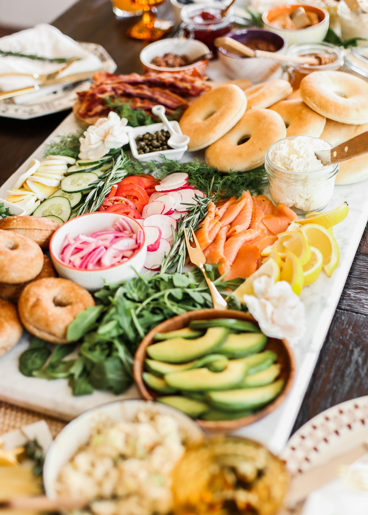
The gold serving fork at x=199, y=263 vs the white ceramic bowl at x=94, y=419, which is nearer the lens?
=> The white ceramic bowl
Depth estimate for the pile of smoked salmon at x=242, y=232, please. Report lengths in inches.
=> Approx. 31.4in
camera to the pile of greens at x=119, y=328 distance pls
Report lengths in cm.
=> Approx. 67.9cm
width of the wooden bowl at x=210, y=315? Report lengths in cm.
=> Approx. 15.4cm
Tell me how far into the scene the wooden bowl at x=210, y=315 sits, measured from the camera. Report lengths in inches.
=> Approx. 26.8in
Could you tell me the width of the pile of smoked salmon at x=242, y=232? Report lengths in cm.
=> Approx. 11.6cm
